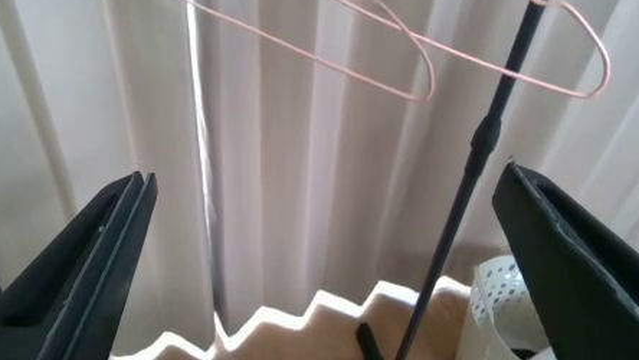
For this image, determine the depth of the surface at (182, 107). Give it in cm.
80.8 cm.
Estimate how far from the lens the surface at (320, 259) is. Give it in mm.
1272 mm.
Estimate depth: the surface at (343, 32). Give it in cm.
83.8 cm.
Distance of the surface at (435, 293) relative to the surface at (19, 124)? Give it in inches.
48.4 in.
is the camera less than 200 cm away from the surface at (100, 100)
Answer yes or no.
Yes.
